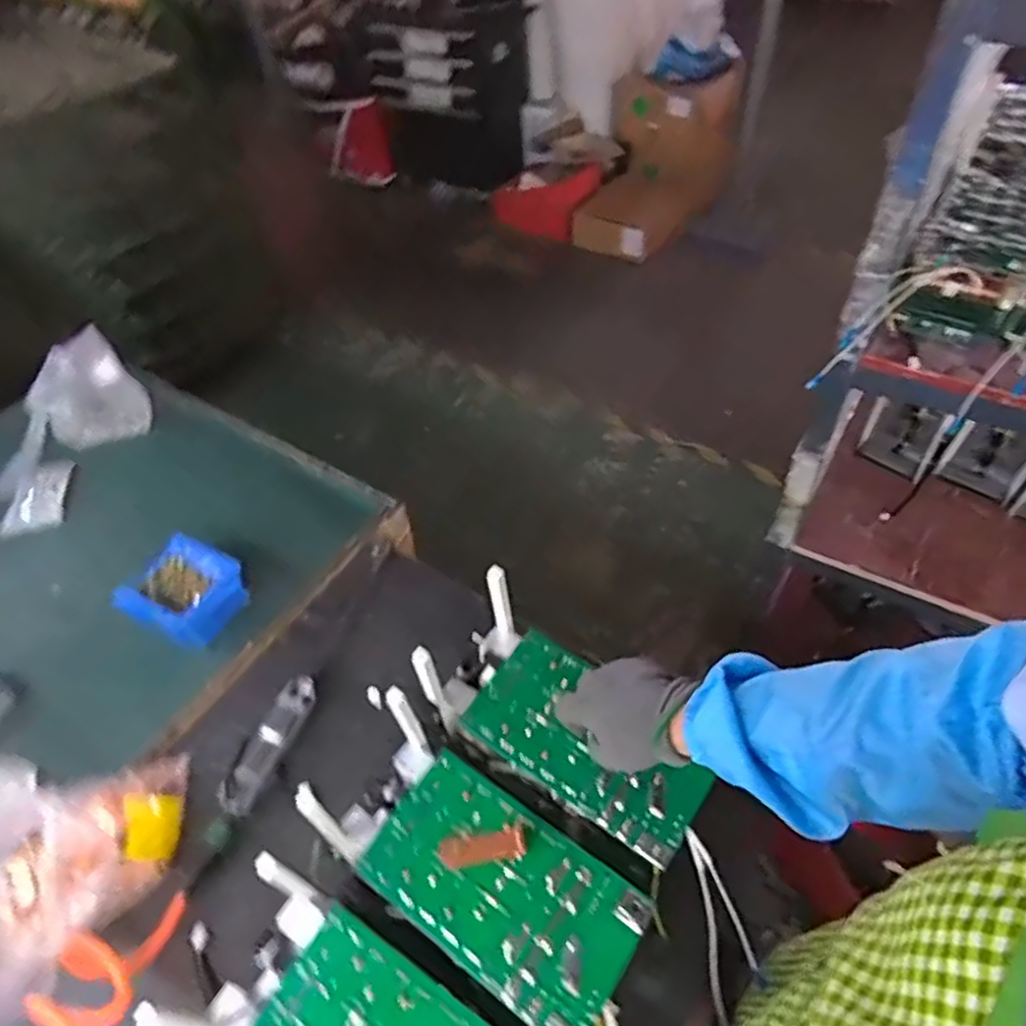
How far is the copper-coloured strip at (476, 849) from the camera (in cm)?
58.9
